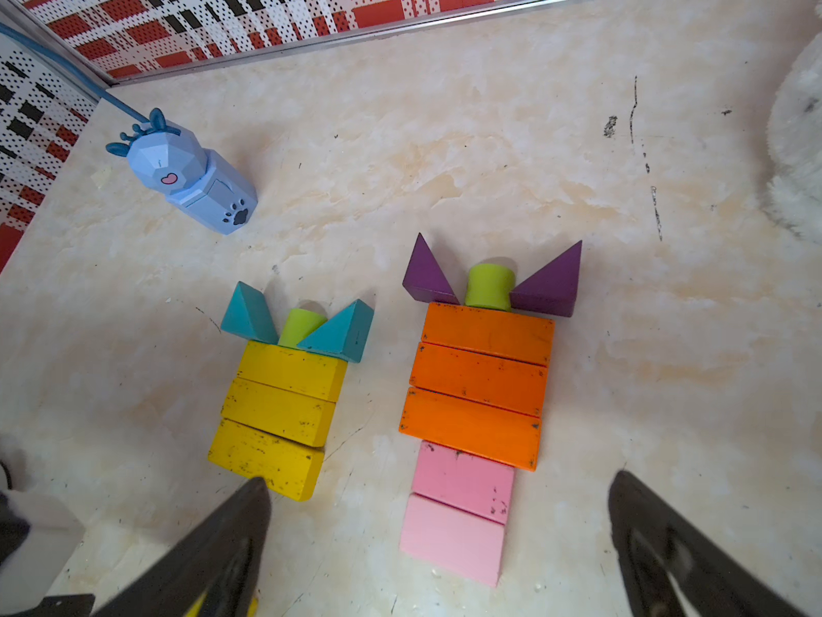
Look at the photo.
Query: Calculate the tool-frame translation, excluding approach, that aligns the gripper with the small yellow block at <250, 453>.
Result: Go 136 mm left and 117 mm down.
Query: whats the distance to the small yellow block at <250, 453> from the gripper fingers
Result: Looks like 215 mm.
